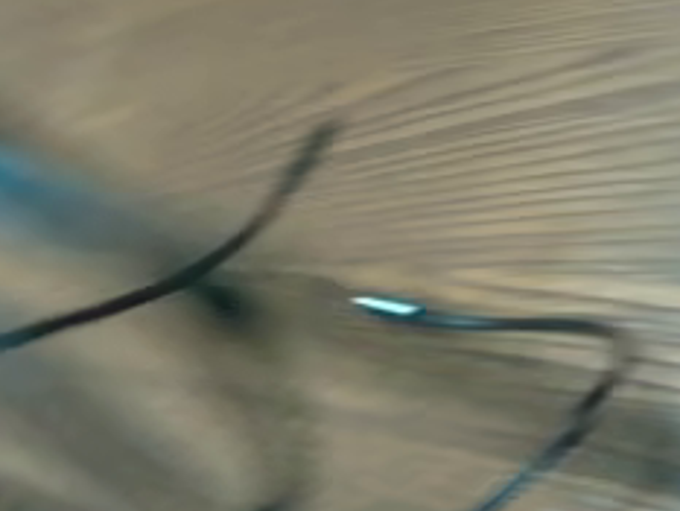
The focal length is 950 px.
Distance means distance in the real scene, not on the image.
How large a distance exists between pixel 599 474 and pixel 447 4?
0.931ft

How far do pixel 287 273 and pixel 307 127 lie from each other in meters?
0.10

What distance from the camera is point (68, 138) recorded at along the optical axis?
74.1cm

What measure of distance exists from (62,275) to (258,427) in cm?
23.8

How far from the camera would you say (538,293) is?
430 millimetres

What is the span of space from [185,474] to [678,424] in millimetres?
261

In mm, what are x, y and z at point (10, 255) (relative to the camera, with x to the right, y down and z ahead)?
(-250, -1, 719)

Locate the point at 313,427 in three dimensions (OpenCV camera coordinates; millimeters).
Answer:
(-13, 83, 476)

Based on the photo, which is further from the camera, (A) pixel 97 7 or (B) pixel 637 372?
(A) pixel 97 7

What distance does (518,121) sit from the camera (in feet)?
1.56

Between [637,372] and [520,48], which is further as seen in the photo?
[520,48]

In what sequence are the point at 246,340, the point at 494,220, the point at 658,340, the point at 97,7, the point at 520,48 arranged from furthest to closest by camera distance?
the point at 97,7 → the point at 246,340 → the point at 520,48 → the point at 494,220 → the point at 658,340

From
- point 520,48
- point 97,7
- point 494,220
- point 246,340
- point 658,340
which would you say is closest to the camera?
point 658,340

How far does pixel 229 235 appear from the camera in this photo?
576 millimetres

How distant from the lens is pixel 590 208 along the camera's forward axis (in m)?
0.43

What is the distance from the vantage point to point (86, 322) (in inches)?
24.65

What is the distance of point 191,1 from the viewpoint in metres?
0.72

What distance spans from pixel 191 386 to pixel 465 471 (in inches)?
7.28

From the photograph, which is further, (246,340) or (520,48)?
(246,340)

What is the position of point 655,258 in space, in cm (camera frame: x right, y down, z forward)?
(13.2, 0.0, 40.2)

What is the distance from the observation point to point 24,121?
31.56 inches

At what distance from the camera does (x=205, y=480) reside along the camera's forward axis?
506 mm
